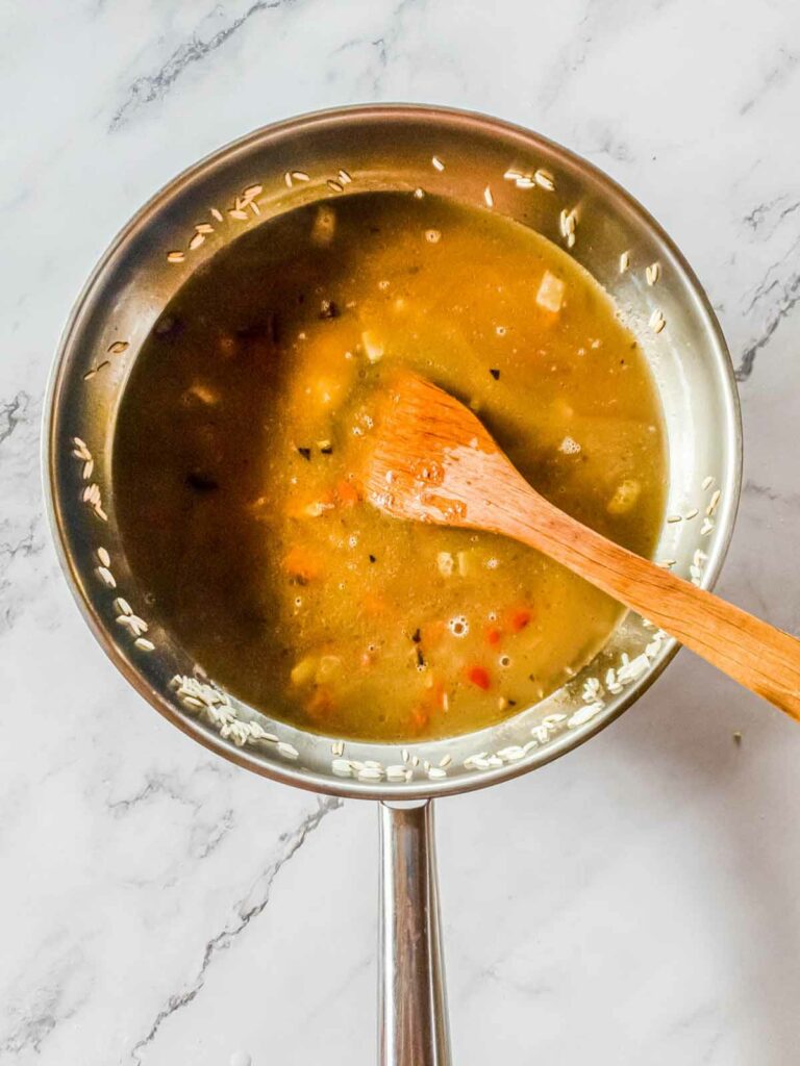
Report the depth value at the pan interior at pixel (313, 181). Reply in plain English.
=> From the lens, the pan interior at pixel (313, 181) is about 63.8 centimetres away.
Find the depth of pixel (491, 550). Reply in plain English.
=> Pixel (491, 550) has a depth from the camera of 65.5 centimetres.
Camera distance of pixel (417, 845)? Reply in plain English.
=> From where the picture was taken, pixel (417, 845) is about 63.1 centimetres away.
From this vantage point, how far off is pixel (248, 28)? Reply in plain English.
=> The depth of pixel (248, 28) is 68.8 centimetres.
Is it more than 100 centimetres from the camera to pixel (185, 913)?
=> No
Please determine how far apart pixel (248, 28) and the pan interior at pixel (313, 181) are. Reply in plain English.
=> Between pixel (248, 28) and the pan interior at pixel (313, 181), the distance is 9.3 centimetres.
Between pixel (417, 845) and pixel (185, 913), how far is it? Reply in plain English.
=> The segment joining pixel (185, 913) and pixel (417, 845) has a length of 12.4 centimetres.
